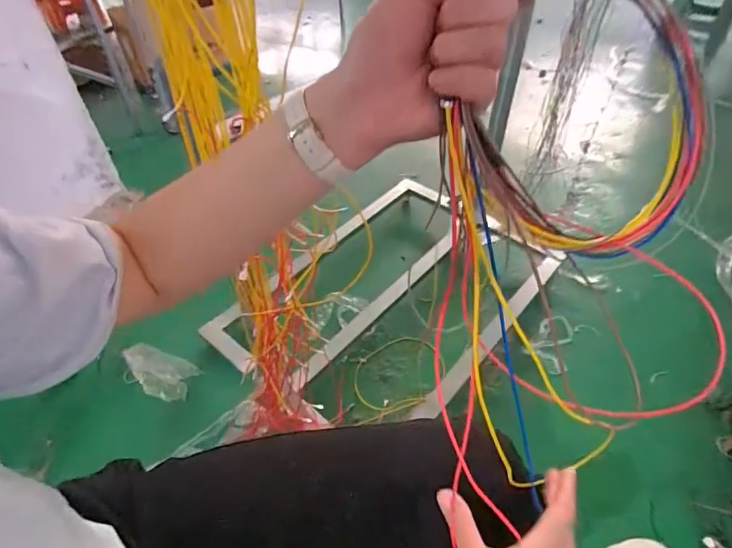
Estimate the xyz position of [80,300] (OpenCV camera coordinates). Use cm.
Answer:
(-16.7, 1.6, 26.4)

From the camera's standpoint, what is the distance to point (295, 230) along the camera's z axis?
19.34 inches

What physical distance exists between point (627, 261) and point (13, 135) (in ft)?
5.740

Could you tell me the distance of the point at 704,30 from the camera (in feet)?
7.195

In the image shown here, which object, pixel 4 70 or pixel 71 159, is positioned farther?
pixel 71 159

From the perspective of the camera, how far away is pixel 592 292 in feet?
4.275

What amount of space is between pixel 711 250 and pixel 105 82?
6.912 ft

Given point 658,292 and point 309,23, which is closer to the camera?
point 658,292

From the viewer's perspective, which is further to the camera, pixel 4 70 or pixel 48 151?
pixel 48 151

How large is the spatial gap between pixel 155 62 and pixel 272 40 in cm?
69.8

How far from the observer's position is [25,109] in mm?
1205

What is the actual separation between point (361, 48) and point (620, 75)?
7.659ft

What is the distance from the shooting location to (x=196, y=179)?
0.326 metres

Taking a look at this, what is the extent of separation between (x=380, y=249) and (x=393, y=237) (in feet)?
0.191

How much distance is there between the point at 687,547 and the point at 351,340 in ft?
2.760

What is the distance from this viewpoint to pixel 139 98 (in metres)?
2.028

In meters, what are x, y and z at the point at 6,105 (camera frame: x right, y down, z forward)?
(-0.932, -0.439, 1.171)

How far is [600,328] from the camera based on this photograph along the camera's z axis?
1258mm

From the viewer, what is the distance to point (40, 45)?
1.166 metres

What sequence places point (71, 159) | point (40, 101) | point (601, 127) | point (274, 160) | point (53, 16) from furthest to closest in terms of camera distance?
1. point (53, 16)
2. point (601, 127)
3. point (71, 159)
4. point (40, 101)
5. point (274, 160)

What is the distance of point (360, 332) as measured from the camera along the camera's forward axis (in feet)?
4.062

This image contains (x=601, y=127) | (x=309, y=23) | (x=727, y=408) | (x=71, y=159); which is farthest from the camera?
(x=309, y=23)

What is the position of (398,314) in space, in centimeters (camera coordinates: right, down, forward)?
(9.2, 11.7, 128.9)
